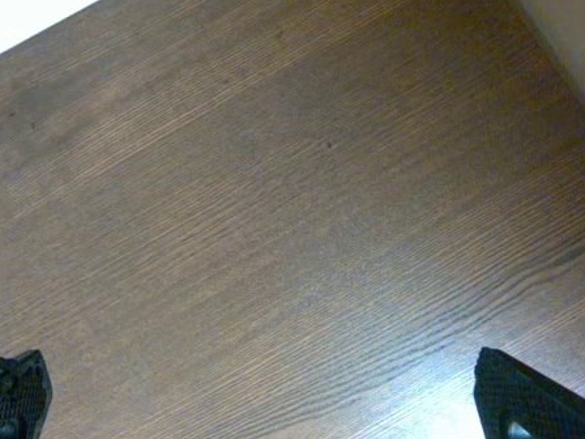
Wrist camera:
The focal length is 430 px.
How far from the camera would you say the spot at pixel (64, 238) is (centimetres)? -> Roughly 35.0 cm from the viewpoint.
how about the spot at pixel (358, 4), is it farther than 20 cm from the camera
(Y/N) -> Y
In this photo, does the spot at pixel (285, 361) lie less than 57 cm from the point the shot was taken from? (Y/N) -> Y
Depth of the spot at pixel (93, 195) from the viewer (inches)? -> Roughly 14.0 in from the viewpoint.
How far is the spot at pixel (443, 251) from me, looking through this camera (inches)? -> 14.6 in.
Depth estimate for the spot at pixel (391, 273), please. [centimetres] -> Close to 36.5 cm.
